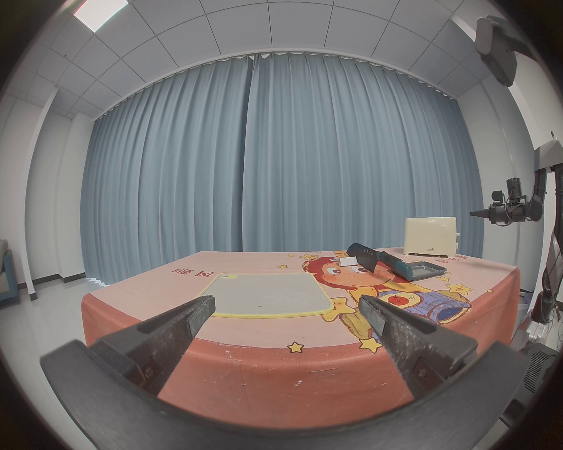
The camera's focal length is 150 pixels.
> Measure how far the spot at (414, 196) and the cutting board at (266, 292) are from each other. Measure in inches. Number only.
63.9
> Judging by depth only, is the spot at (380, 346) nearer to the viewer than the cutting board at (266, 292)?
Yes
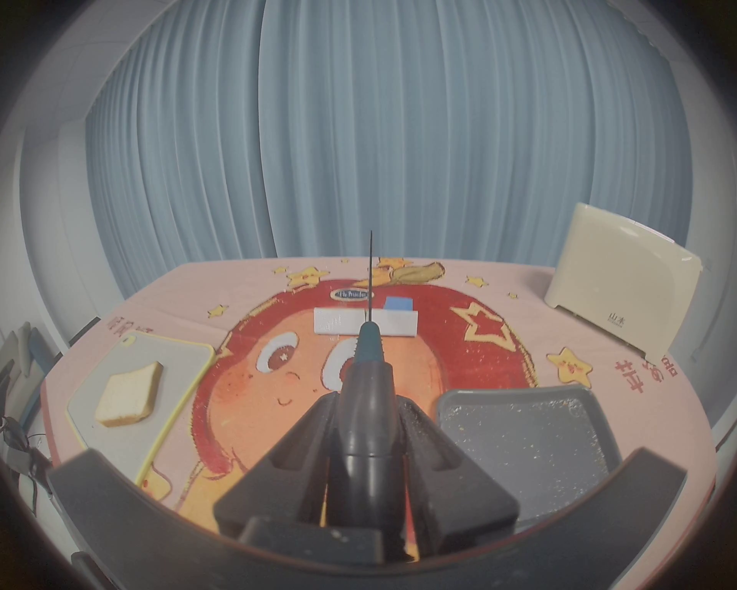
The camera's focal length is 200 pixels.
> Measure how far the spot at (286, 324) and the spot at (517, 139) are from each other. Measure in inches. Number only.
42.7
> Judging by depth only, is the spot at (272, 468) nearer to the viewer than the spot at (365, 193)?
Yes
